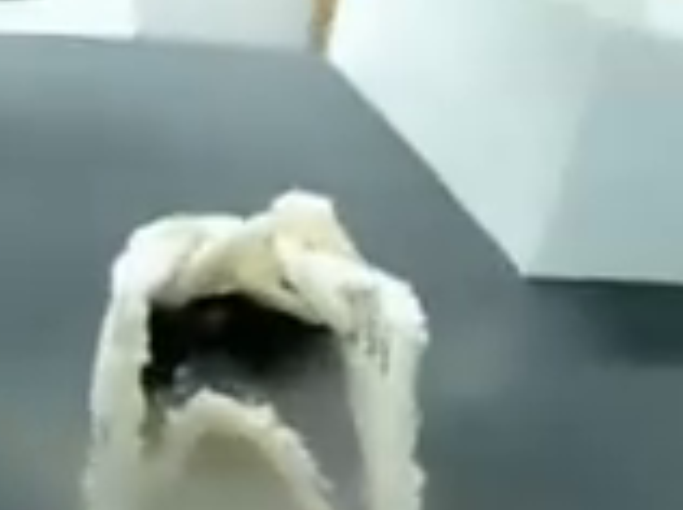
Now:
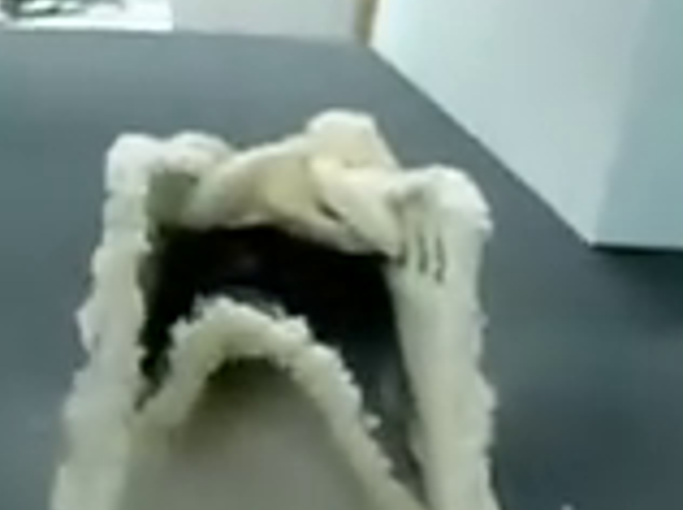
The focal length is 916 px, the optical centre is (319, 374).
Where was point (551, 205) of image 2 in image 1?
[493, 237]
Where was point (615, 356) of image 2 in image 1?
[547, 389]
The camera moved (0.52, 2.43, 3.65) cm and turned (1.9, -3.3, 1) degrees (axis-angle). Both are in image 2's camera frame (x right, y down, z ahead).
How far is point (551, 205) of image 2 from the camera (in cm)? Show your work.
Match in image 1: (493, 237)
Lens distortion: too large to triangulate
Depth ~ 46.4 cm
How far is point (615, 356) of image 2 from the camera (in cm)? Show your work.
Match in image 1: (547, 389)
Lens distortion: too large to triangulate
Depth ~ 34.0 cm
